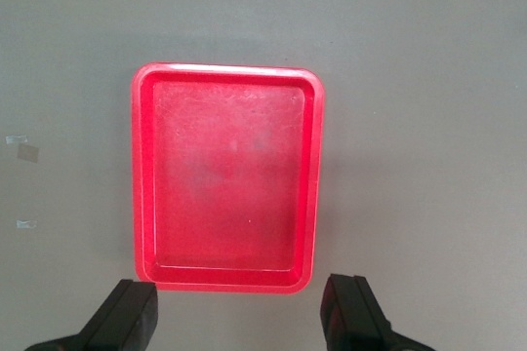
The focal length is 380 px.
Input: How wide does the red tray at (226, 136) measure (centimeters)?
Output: roughly 26 centimeters
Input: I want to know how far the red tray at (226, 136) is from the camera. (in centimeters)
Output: roughly 55 centimeters
